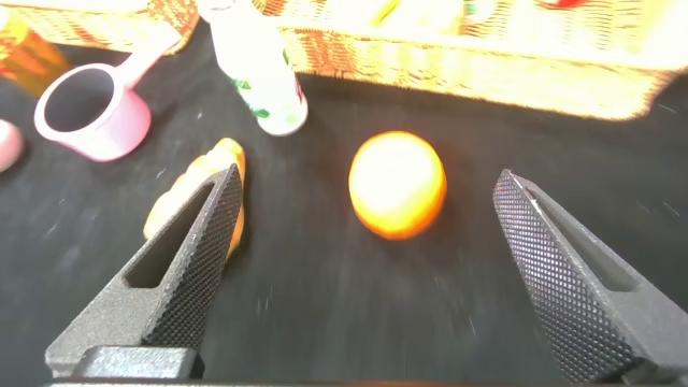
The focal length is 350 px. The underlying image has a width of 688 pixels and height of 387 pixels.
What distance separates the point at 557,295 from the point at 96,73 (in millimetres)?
439

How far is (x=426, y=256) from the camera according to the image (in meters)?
0.279

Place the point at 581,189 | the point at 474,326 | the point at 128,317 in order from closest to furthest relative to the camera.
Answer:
the point at 128,317, the point at 474,326, the point at 581,189

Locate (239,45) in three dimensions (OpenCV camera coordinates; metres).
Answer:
(-0.073, -0.107, 0.246)

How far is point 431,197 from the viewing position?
237 mm

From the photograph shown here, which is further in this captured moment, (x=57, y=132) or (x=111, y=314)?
(x=57, y=132)

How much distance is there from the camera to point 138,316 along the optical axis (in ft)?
0.234

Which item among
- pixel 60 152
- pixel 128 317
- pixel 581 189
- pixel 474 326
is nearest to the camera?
pixel 128 317

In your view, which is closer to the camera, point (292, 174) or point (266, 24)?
point (266, 24)

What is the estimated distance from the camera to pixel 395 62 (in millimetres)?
314

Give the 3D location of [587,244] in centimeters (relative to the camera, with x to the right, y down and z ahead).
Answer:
(6.3, 1.2, 8.8)

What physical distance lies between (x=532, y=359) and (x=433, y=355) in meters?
0.067

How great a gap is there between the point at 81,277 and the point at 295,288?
212 mm

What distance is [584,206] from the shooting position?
26.9 centimetres

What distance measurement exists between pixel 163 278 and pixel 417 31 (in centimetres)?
27.1

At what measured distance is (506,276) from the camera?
262mm

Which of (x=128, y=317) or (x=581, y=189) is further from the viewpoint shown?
(x=581, y=189)

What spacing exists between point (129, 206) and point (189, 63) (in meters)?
0.179

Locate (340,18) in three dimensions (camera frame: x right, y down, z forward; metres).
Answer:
(-0.001, -0.172, 0.336)

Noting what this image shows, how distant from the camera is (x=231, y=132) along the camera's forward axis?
0.358 metres

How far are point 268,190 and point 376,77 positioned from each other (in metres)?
0.151

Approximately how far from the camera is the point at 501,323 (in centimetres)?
25.2

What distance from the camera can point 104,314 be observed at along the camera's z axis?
0.236ft
